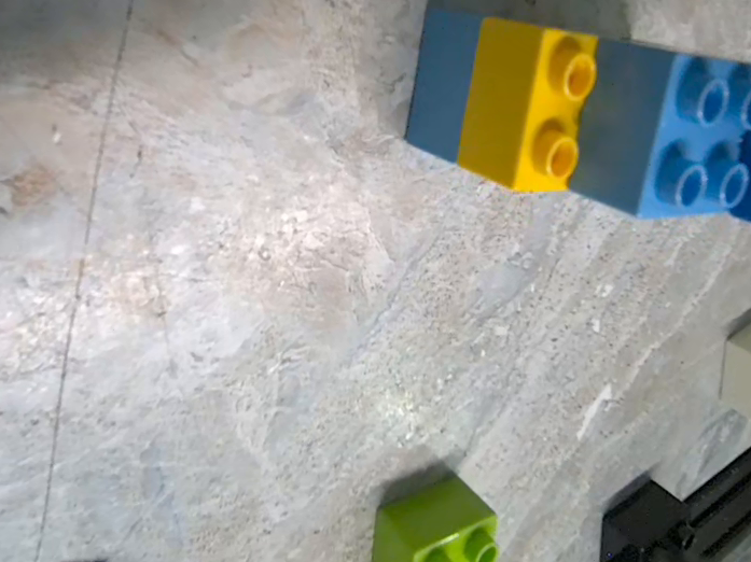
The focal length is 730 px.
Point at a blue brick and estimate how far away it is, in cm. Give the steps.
Location: (668, 115)
Edges: (655, 218), (686, 55)
Apparent size = sqrt((686 - 655)^2 + (218 - 55)^2) = 166 px
Real size: about 3.2 cm
Distance from the camera = focal length * real size / apparent size = 730 * 3.2 / 166 = 14.1 cm
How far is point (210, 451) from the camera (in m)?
0.17
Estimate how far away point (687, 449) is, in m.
0.32
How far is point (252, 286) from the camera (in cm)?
16.8
